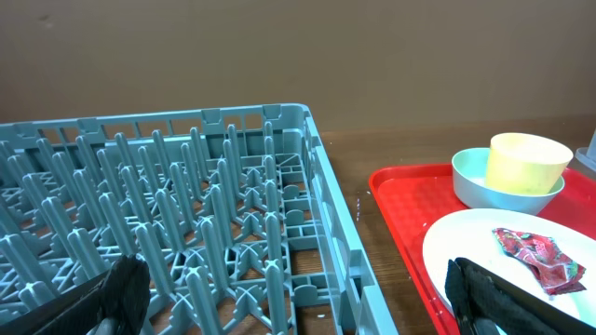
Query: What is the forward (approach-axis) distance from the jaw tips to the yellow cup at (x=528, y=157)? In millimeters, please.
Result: I'd say 242mm.
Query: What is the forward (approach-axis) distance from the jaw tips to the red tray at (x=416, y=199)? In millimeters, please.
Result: I'd say 276mm.
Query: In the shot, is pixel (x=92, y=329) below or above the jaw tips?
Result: Pixel (x=92, y=329) appears below the jaw tips in the shot.
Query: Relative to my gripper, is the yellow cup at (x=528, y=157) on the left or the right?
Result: Right.
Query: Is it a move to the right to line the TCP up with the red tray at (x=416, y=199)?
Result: Yes
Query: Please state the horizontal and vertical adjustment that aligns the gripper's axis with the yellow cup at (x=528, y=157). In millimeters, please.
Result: It's 262mm right and 67mm down in the gripper's frame.
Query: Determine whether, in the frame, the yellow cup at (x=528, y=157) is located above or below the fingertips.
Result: The yellow cup at (x=528, y=157) appears above the fingertips in the frame.
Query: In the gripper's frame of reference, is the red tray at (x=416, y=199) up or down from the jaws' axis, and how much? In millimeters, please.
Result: In the gripper's frame, the vertical correction needed to align with the red tray at (x=416, y=199) is 144mm down.
